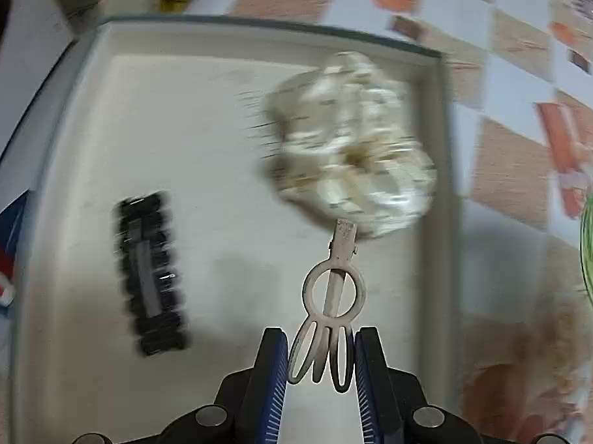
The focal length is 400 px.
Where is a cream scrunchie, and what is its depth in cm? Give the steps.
Pixel: (351, 157)
Opposite edges: (313, 70), (379, 235)
Size in pixels = √((379 − 313)² + (235 − 70)²) = 178 px
Physical size ≈ 9.0 cm
Distance from the camera = focal length × physical size / size in pixels = 400 × 9.0 / 178 = 20.2 cm
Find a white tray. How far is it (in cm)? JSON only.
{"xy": [162, 110], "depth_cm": 21.6}
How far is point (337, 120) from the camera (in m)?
0.19
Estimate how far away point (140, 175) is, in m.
0.20
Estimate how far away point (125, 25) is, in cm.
19.7
